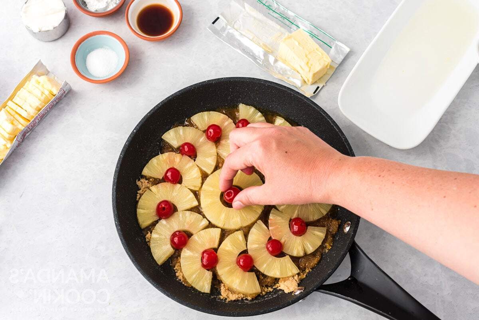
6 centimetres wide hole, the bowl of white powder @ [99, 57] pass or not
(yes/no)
no
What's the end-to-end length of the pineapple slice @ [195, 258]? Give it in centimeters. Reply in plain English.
Measured along its longest side, the pineapple slice @ [195, 258] is about 7.3 centimetres.
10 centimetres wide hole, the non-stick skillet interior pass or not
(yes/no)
no
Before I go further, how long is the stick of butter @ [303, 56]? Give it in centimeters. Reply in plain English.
Measured end to end, the stick of butter @ [303, 56] is approximately 7.4 centimetres.
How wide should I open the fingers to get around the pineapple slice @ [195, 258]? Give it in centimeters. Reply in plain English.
The true width of the pineapple slice @ [195, 258] is 4.4 centimetres.
